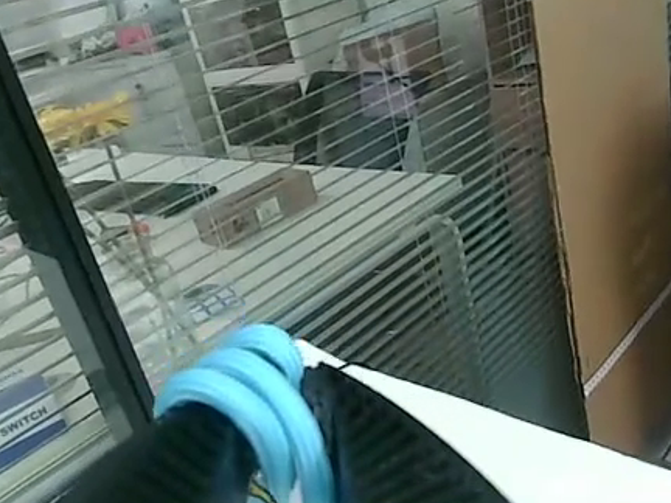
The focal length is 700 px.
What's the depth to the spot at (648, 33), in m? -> Roughly 1.28 metres
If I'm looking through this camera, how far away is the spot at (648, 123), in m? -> Roughly 1.34 metres
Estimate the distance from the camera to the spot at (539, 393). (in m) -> Roughly 1.34 metres
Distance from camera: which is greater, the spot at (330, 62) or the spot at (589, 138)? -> The spot at (589, 138)
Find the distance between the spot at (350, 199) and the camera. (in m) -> Roughly 0.93 metres
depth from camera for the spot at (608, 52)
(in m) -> Roughly 1.19 metres
